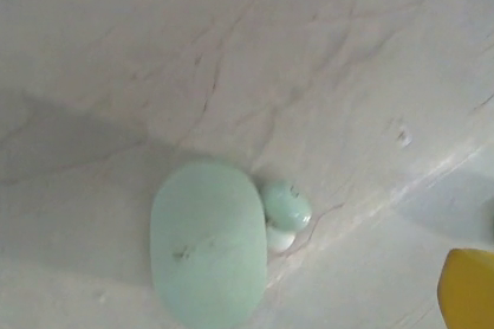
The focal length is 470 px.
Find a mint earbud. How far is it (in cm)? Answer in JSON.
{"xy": [286, 204], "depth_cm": 17.6}
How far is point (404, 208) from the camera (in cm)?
18.9
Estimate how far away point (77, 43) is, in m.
0.179
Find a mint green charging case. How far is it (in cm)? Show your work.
Location: (208, 242)
Endpoints: (150, 246), (266, 246)
Apparent size = 266 - 150 = 116 px
Physical size ≈ 4.0 cm
Depth = focal length × physical size / apparent size = 470 × 4.0 / 116 = 16.2 cm
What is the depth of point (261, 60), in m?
0.183
